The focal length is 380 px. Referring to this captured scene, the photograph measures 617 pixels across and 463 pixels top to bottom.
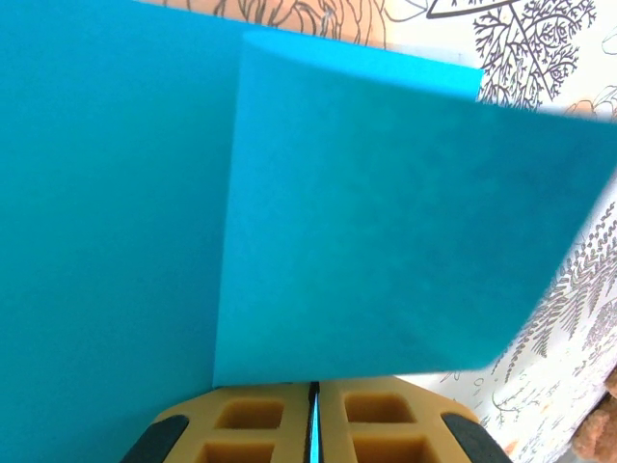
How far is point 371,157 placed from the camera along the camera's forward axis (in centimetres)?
5.3

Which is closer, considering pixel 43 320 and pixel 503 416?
pixel 43 320

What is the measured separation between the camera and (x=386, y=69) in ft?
0.216

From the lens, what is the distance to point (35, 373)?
55 mm

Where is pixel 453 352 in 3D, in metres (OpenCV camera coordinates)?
(0.026, 0.021, 0.067)

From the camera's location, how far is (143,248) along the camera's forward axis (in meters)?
0.057

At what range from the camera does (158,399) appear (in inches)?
2.64

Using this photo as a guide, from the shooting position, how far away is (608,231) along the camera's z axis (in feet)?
0.598

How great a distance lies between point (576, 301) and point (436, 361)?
0.186m

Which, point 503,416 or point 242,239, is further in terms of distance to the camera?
point 503,416

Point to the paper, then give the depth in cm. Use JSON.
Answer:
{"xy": [386, 213], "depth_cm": 5.6}

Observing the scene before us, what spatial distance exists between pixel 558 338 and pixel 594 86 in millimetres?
159

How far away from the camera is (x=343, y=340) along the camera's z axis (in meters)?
0.067

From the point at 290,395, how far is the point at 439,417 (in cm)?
2.6

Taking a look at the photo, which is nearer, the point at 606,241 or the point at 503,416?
the point at 606,241

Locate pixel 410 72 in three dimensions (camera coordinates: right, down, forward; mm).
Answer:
(19, -29, 69)

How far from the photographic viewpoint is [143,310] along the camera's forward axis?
0.060m
